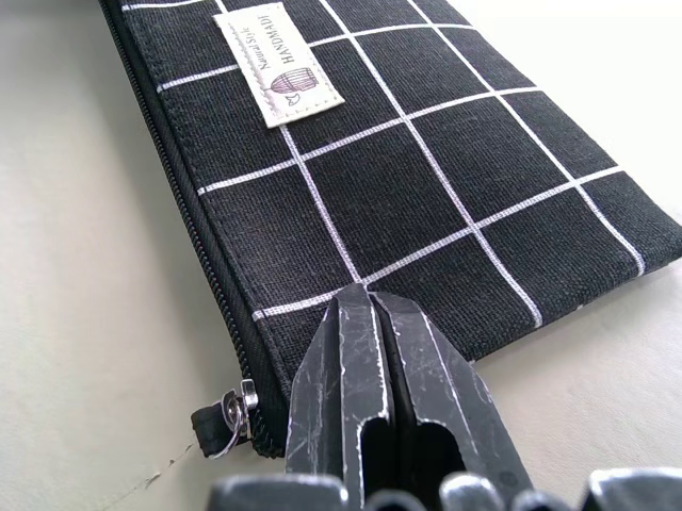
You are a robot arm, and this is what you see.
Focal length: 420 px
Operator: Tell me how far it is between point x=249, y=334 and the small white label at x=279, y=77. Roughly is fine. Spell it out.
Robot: Eight centimetres.
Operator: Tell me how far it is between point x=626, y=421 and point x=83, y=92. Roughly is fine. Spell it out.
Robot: Nineteen centimetres.
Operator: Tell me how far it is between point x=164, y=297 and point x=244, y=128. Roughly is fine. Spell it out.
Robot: Six centimetres.
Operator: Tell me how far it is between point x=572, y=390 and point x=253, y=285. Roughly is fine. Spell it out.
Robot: Nine centimetres.
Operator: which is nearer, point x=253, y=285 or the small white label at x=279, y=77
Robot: Point x=253, y=285.
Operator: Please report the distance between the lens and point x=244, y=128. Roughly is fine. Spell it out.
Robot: Thirteen centimetres.
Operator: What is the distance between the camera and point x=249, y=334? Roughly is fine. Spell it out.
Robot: Ten centimetres.
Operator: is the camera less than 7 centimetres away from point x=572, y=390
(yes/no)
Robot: No.
